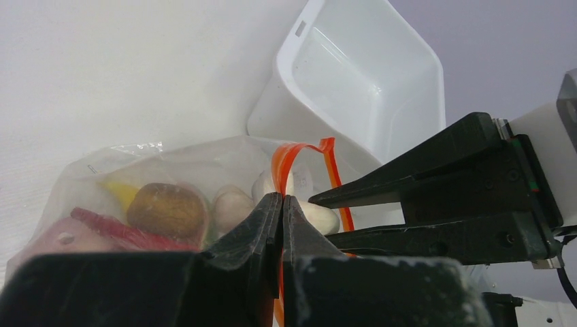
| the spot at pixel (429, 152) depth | 17.4 centimeters |
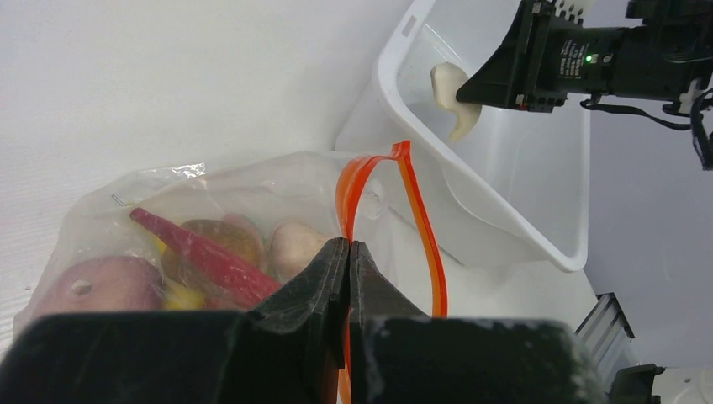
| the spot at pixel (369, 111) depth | 35.0 centimeters |
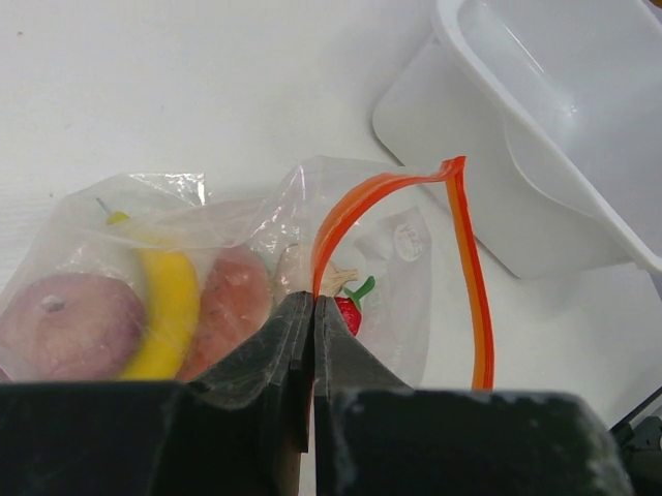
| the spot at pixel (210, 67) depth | 38.8 centimeters |
